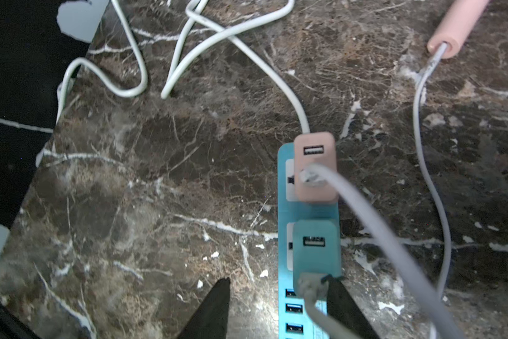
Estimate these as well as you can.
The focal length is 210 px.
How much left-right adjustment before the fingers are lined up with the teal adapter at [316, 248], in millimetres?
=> Best guess: 22 millimetres right.
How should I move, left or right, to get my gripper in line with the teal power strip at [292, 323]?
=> Easy: right.
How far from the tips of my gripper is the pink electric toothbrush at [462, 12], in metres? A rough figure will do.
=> The gap is 0.25 metres.
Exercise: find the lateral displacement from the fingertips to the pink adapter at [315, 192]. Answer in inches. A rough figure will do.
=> About 1 inch right, I think.
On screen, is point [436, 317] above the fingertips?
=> No.
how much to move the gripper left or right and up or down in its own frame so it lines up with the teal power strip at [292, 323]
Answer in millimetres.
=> The gripper should go 11 millimetres right and 78 millimetres down.
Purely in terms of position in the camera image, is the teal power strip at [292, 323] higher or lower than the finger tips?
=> The teal power strip at [292, 323] is lower in the camera image.
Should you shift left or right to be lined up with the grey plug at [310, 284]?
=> Right.
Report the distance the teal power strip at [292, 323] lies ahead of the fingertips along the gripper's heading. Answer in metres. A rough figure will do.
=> Estimated 0.03 metres.
